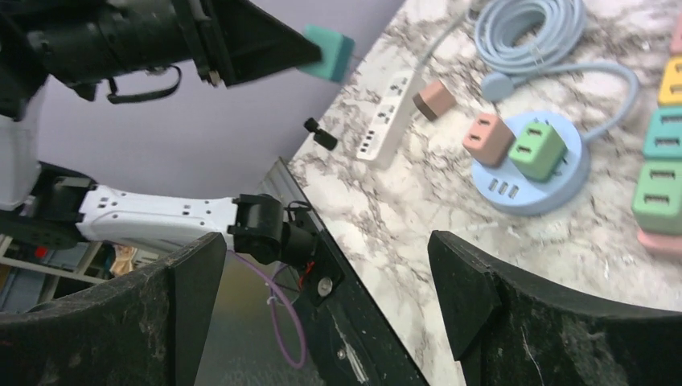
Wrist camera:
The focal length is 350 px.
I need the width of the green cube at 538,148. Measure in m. 0.045m
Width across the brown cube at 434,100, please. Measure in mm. 44mm
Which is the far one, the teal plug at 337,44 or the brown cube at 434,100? the brown cube
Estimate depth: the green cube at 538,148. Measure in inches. 11.8in
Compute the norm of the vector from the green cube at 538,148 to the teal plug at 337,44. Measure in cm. 19.7cm
